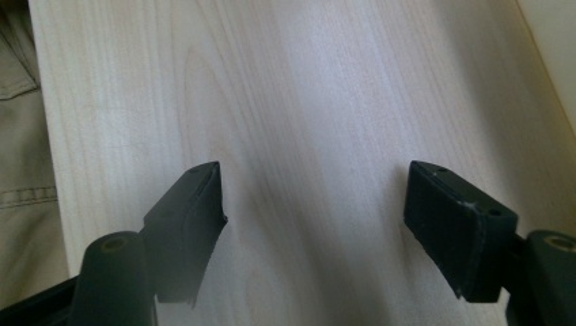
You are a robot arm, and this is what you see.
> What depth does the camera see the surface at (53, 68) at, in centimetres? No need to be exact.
13 centimetres, roughly.
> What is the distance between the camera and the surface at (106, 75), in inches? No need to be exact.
Close to 5 inches.
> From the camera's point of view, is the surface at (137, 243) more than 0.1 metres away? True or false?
False
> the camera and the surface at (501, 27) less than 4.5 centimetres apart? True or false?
False
